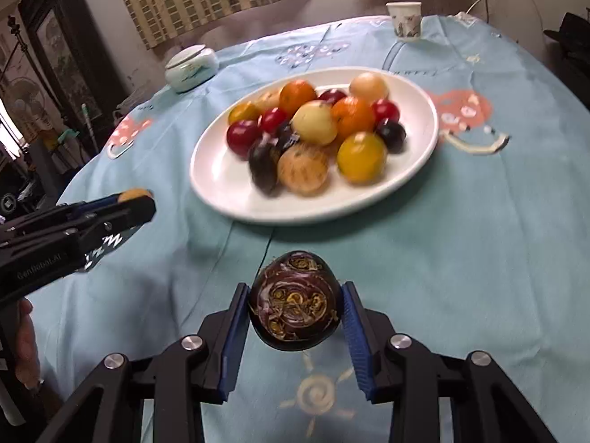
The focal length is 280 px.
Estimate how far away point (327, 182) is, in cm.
23.6
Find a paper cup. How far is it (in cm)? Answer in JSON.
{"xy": [406, 15], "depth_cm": 38.9}
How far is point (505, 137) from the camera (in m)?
0.213
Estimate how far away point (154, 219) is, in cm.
28.8
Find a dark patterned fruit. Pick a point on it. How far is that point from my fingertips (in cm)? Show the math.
Where the fingertips would meet: pixel (299, 296), depth ≈ 12.9 cm
Dark patterned fruit: pixel (295, 298), depth ≈ 10.7 cm
Ahead = object depth - fingertip depth = 10.7 - 12.9 = -2.2 cm
Right of the fingertips ≈ -0.2 cm
Down from the fingertips ≈ -0.5 cm
Straight-line distance = sqrt(ahead^2 + right^2 + down^2) = sqrt((-2.2)^2 + (-0.2)^2 + (-0.5)^2) = 2.3 cm
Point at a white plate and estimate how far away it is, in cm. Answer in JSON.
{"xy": [220, 175], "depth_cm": 28.2}
